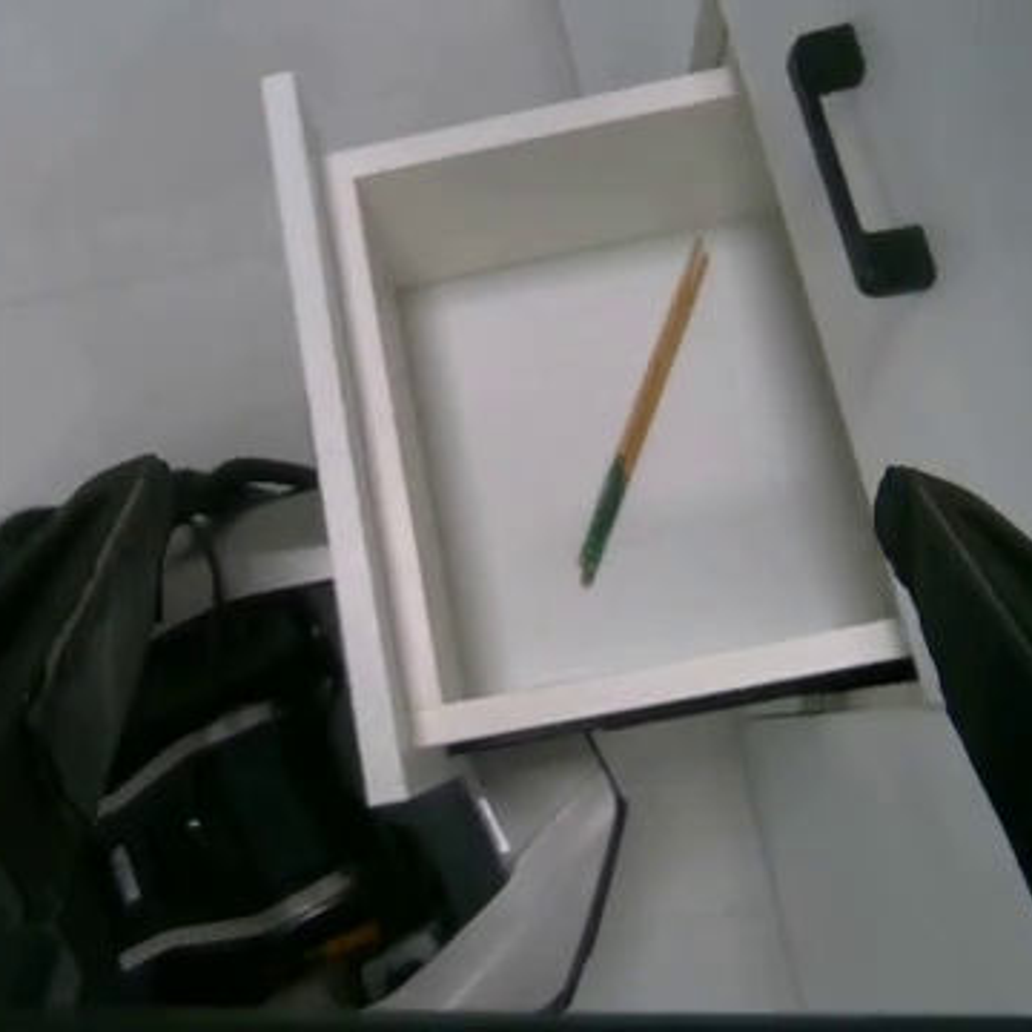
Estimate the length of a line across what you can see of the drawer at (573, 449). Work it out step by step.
True size ≈ 31.8 cm
Edges: (494, 122), (637, 713)
Size in pixels = √((637 - 494)² + (713 - 122)²) = 608 px
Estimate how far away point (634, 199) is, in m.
0.574
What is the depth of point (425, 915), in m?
0.745
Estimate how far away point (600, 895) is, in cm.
71.2
